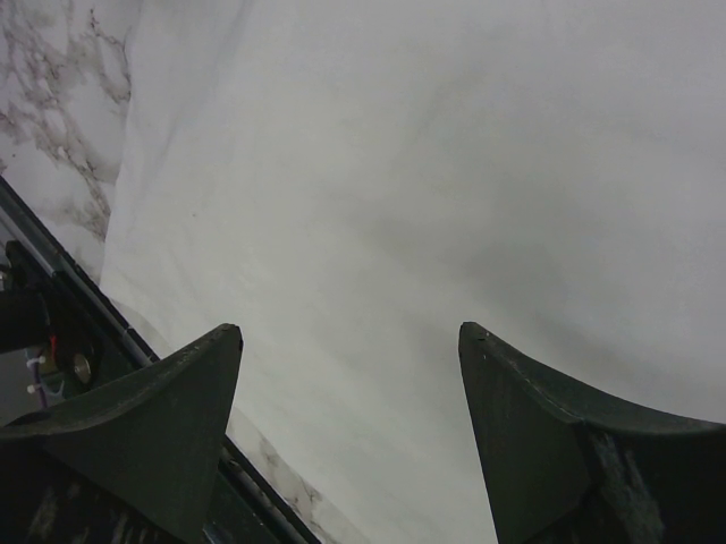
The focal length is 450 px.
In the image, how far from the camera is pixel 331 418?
27.0cm

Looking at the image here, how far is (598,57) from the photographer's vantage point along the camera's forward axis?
168 millimetres

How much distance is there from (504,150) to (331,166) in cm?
9.3

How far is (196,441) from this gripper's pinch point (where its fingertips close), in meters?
0.058

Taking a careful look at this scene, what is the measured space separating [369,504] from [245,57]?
27.8 centimetres

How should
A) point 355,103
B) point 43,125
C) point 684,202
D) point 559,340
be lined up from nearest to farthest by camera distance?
point 684,202 → point 559,340 → point 355,103 → point 43,125

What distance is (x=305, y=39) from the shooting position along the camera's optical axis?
23.9cm

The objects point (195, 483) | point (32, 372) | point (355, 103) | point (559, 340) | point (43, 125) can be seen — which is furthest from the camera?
point (32, 372)

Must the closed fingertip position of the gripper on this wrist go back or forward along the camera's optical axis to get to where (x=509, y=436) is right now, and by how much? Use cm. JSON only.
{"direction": "back", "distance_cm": 5.3}

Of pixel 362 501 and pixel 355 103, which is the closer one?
pixel 355 103

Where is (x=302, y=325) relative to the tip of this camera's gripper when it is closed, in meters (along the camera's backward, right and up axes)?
(-0.123, -0.033, -0.012)

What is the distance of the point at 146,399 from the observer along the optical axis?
0.085m

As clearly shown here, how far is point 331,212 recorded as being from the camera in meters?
0.247

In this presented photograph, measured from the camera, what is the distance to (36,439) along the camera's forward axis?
5.8cm

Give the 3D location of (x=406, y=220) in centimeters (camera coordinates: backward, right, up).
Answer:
(-22.3, 2.0, 2.7)

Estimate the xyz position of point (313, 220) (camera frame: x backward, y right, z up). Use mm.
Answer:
(-255, -30, 31)

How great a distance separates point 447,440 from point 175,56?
0.979 feet

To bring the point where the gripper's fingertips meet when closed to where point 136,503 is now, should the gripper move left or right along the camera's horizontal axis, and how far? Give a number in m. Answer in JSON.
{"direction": "left", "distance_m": 0.036}

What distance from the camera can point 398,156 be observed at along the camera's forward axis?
0.220m

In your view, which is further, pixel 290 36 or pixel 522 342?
pixel 290 36

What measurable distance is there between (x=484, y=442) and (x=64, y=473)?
0.307 ft

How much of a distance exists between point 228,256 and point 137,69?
0.523 ft

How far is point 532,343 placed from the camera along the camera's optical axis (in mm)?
198

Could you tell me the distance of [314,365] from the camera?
27.1 centimetres

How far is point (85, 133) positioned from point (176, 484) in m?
0.389

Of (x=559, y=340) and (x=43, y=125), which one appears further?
(x=43, y=125)

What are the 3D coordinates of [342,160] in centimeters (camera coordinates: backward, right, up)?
(-23.8, -1.3, 6.1)
